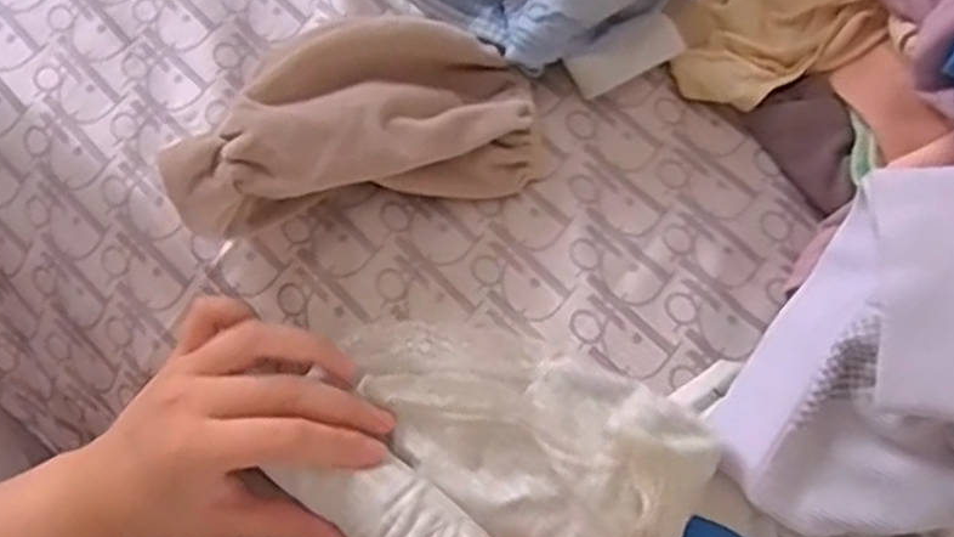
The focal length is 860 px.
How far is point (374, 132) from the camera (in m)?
0.38
